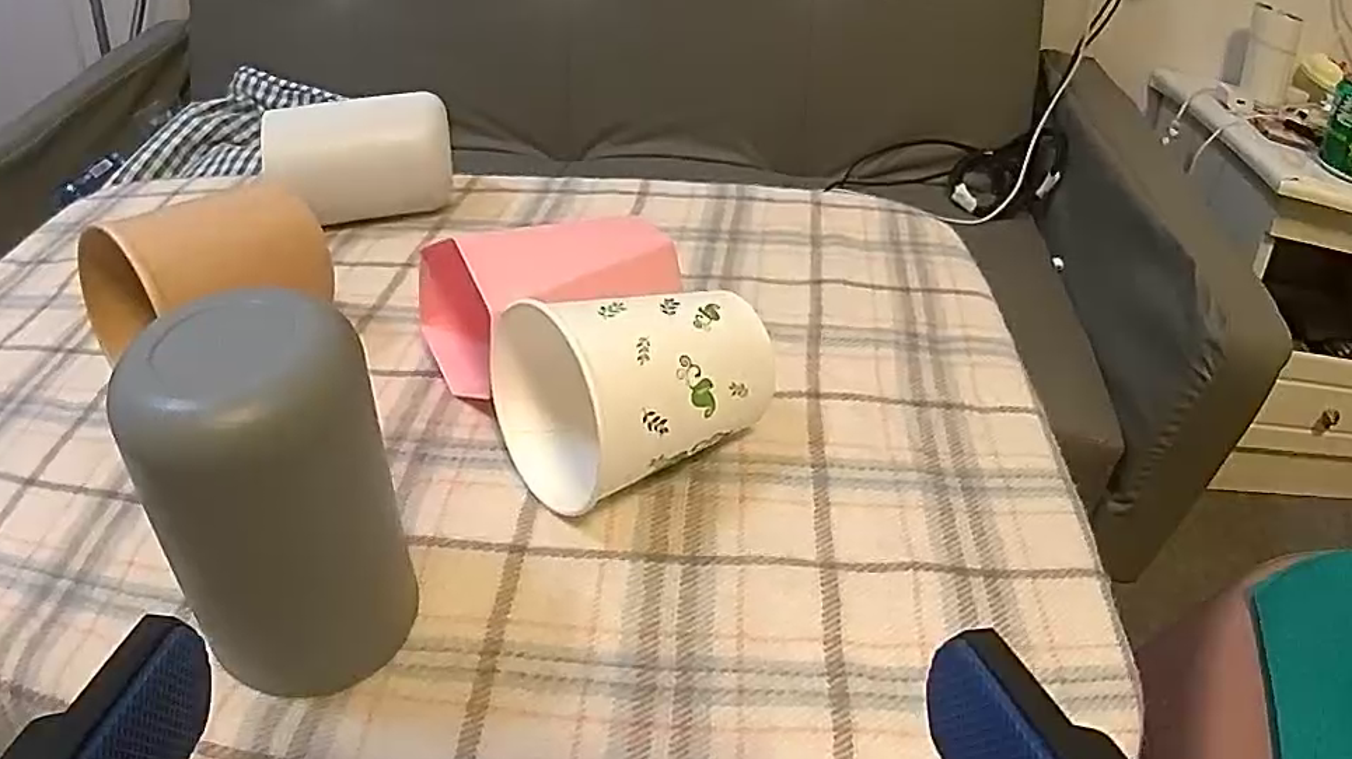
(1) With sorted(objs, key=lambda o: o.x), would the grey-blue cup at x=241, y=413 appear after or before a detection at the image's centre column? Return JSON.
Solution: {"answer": "before"}
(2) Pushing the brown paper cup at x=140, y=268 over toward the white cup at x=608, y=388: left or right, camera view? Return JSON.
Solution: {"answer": "right"}
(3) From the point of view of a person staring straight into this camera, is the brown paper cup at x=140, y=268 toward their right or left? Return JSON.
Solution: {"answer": "right"}
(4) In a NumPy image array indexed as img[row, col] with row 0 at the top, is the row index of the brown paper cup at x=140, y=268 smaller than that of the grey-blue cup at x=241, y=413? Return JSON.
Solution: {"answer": "yes"}
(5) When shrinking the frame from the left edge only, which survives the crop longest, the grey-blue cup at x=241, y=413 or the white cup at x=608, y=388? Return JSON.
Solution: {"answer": "the white cup"}
